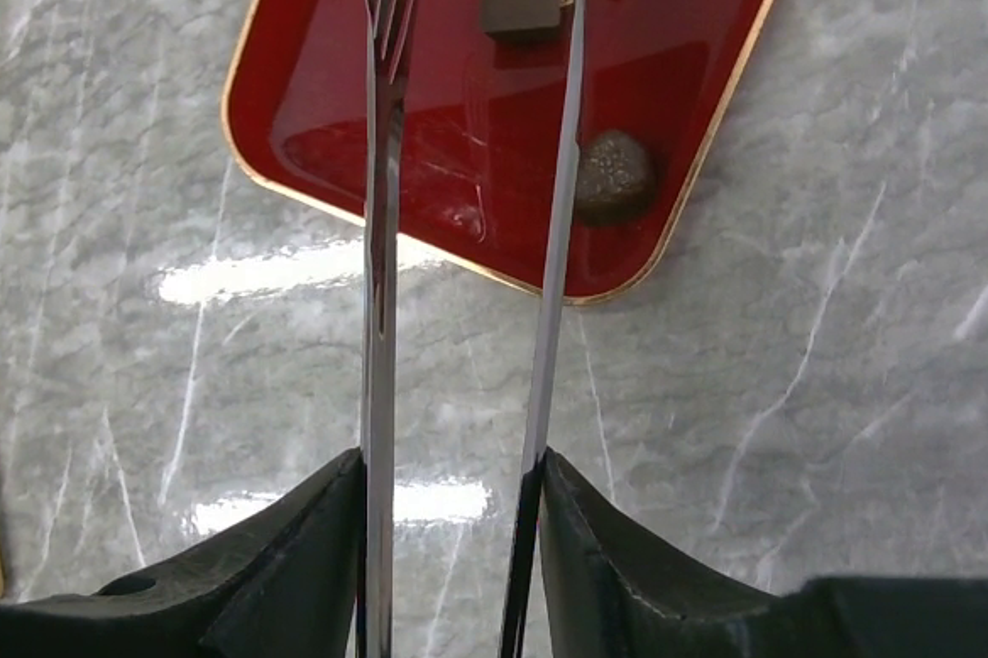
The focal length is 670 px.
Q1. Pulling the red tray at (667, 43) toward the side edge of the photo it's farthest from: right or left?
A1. left

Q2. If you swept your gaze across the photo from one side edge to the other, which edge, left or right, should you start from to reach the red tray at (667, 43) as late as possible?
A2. left

